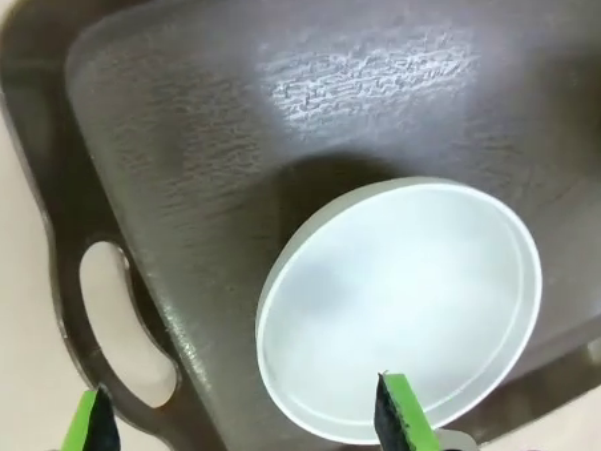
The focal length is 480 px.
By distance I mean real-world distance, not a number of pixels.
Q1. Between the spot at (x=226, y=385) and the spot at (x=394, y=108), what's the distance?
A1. 0.152 metres.

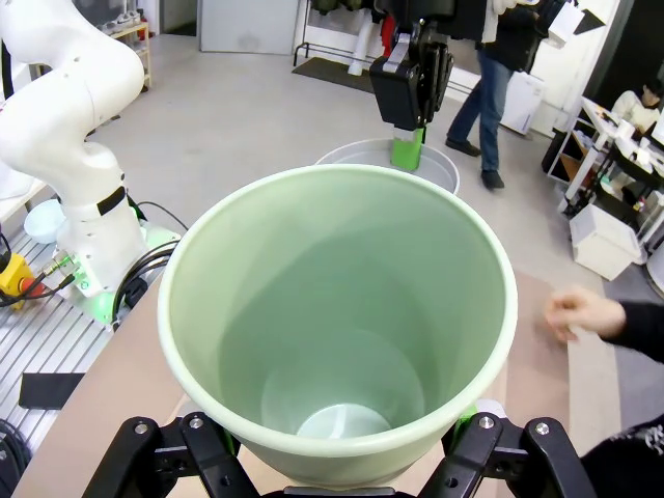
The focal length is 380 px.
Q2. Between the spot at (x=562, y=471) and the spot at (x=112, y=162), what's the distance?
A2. 0.596 metres.

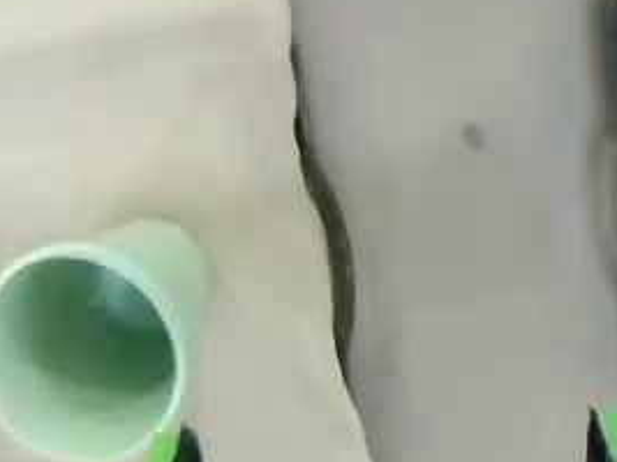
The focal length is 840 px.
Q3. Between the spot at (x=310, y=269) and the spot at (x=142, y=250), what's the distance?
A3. 0.133 metres.

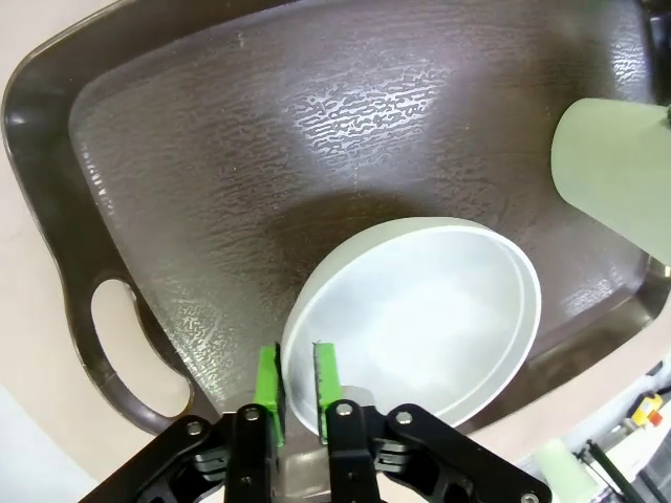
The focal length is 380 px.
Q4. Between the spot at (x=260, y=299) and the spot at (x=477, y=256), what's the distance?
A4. 0.102 metres.

